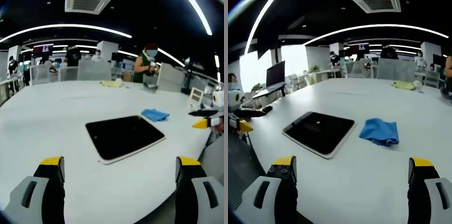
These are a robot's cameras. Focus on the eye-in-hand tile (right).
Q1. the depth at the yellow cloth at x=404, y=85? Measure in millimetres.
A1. 689 millimetres.

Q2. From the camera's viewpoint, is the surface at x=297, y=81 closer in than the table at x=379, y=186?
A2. Nope.

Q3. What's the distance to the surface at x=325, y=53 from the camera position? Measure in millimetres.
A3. 6190 millimetres.

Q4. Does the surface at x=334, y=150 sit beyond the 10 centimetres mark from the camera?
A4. Yep.

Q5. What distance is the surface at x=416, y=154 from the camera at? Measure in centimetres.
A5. 16.4 centimetres.

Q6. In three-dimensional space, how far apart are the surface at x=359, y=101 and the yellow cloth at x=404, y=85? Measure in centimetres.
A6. 52.5 centimetres.

